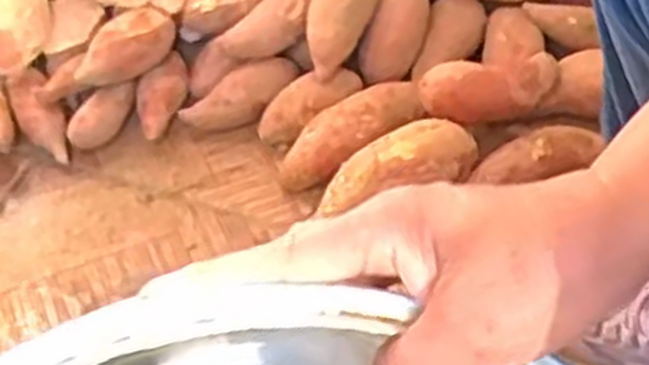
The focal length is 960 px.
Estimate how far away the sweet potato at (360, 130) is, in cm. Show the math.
Endpoints: (280, 181), (415, 84)
Actual size ≈ 13.9 cm
Size in the image = sqrt((415 - 280)^2 + (181 - 84)^2) = 166 px
Distance from the camera = focal length * actual size / size in the image = 960 * 13.9 / 166 = 80.4 cm
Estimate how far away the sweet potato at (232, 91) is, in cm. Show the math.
Endpoints: (198, 131), (287, 59)
Actual size ≈ 9.9 cm
Size in the image = sqrt((287 - 198)^2 + (131 - 59)^2) = 114 px
Distance from the camera = focal length * actual size / size in the image = 960 * 9.9 / 114 = 83.4 cm
